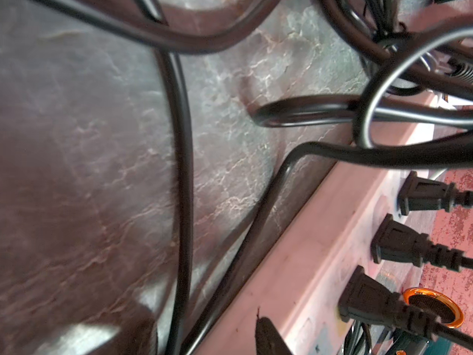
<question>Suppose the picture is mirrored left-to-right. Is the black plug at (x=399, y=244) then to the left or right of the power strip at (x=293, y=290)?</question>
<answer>left</answer>
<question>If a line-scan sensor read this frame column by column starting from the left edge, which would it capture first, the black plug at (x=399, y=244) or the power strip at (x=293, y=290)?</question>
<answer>the power strip</answer>
